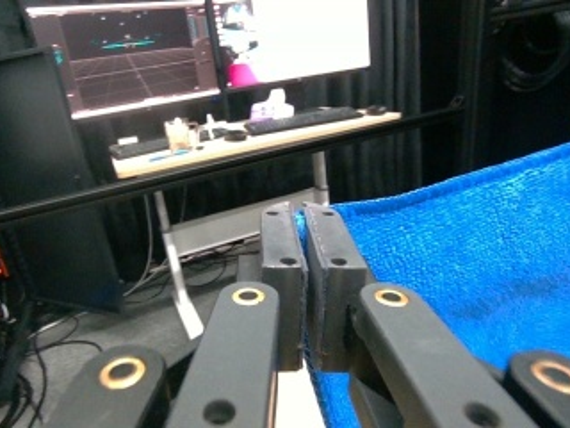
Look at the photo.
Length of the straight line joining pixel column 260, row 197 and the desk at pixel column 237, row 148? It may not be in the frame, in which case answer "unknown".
~0.99 m
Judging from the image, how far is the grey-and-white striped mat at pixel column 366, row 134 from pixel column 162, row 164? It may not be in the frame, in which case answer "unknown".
unknown
